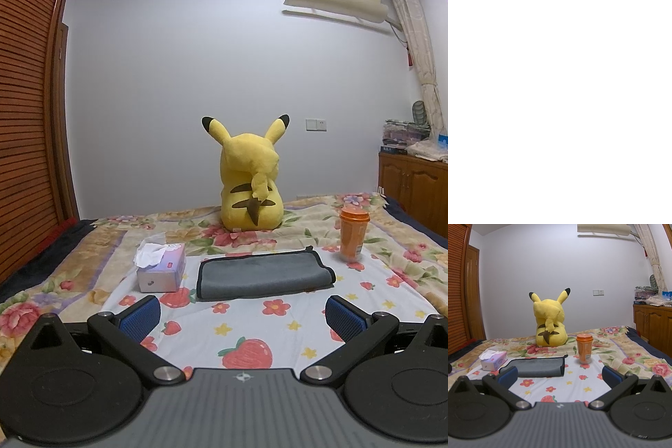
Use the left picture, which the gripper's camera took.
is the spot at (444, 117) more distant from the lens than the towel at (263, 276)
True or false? true
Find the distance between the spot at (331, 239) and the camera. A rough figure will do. approx. 78 centimetres
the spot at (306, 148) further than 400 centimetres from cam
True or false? false
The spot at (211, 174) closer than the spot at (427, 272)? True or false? false
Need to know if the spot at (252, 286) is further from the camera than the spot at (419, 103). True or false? false
